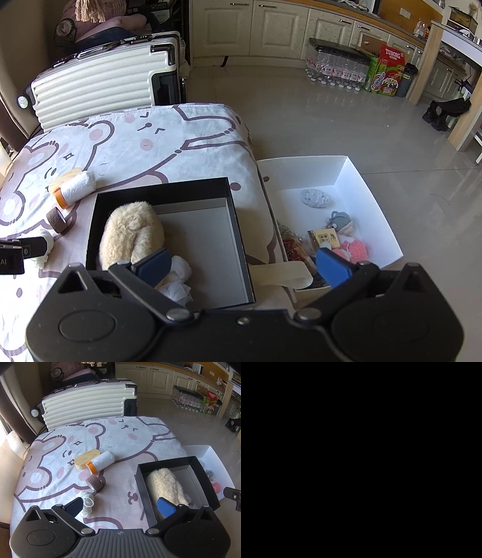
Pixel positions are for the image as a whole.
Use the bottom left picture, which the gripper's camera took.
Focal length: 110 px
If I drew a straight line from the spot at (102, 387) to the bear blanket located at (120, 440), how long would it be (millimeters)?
About 262 mm
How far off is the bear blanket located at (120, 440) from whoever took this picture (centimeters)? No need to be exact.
About 43 cm
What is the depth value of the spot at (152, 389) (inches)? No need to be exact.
About 43 in
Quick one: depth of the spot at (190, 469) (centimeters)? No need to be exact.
About 33 cm
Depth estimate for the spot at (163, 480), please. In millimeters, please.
About 245 mm
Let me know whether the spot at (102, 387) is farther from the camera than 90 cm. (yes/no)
No
